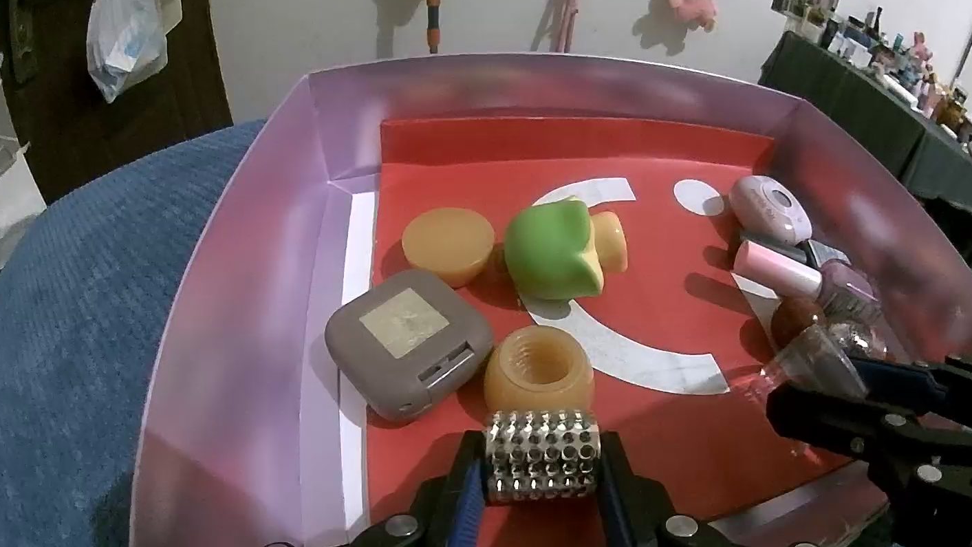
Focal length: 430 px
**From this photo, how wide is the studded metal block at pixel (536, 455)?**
2.9 cm

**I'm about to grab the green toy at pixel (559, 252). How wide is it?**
4.7 cm

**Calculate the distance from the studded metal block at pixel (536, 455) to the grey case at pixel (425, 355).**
4.8 cm

